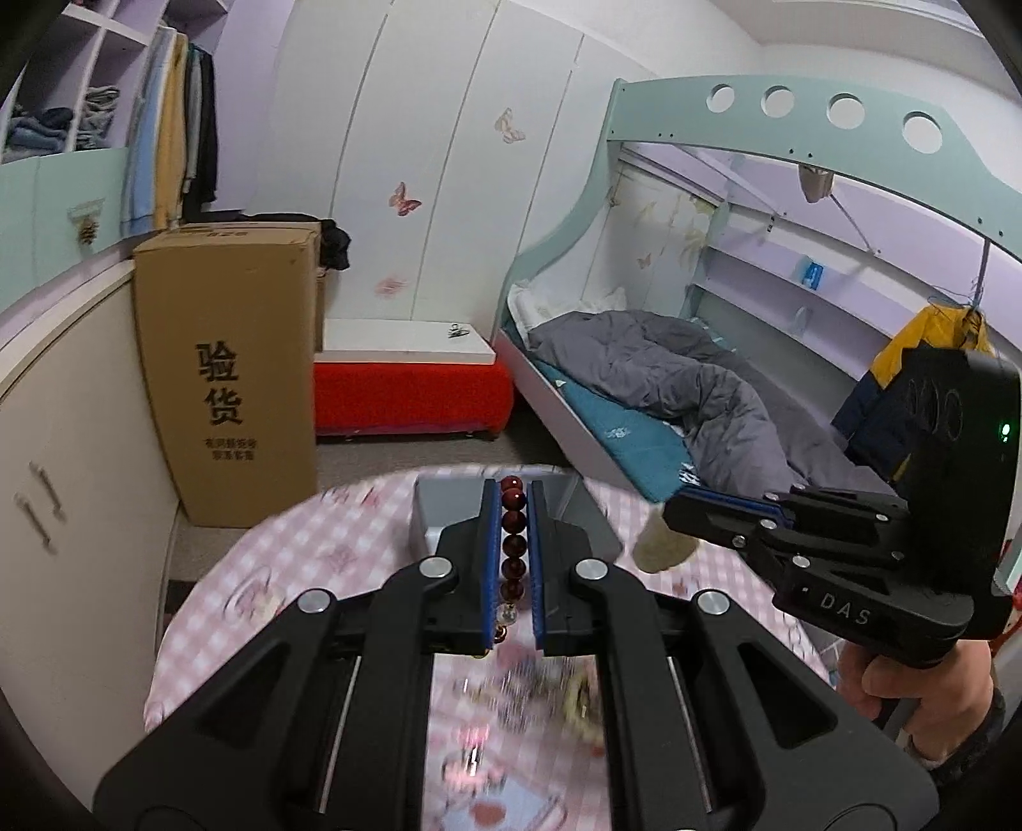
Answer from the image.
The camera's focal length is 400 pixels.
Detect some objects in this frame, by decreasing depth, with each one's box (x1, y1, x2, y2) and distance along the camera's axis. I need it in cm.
white pillow: [507, 283, 627, 345], 161.4 cm
small blue box: [802, 262, 823, 290], 139.4 cm
red upholstered bench: [314, 362, 514, 436], 128.6 cm
grey blanket: [530, 311, 892, 498], 89.9 cm
large brown cardboard box: [134, 224, 318, 527], 66.2 cm
grey plastic box: [409, 470, 623, 562], 30.7 cm

